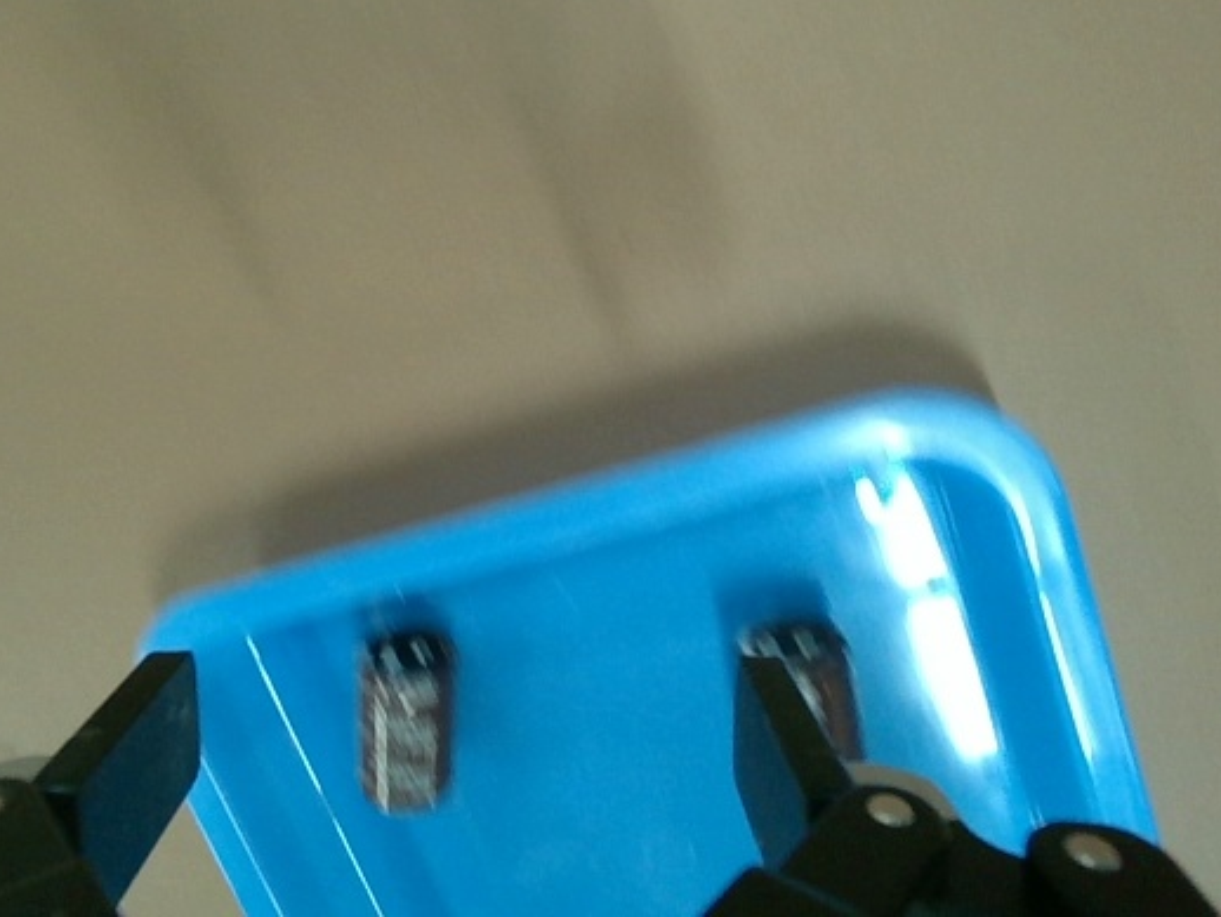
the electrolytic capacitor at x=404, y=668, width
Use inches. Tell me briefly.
The electrolytic capacitor at x=404, y=668 measures 1.0 inches across.
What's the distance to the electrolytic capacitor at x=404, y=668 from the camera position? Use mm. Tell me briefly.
Relative to the camera, the electrolytic capacitor at x=404, y=668 sits at a depth of 262 millimetres.
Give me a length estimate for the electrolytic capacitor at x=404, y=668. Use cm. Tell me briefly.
The longest visible dimension of the electrolytic capacitor at x=404, y=668 is 5.0 centimetres.
